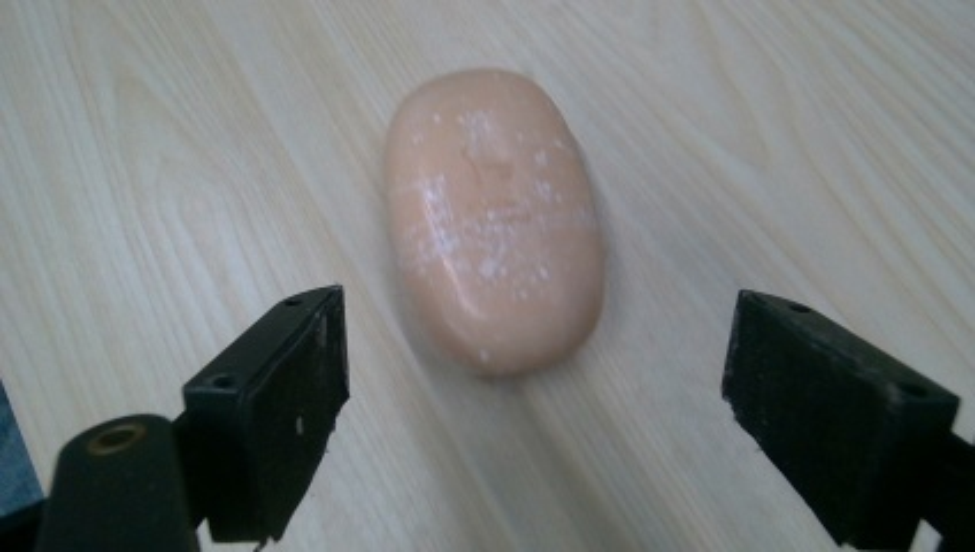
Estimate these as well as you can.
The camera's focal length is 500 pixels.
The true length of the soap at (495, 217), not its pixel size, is 3.5 in.
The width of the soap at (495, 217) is 2.2 in.
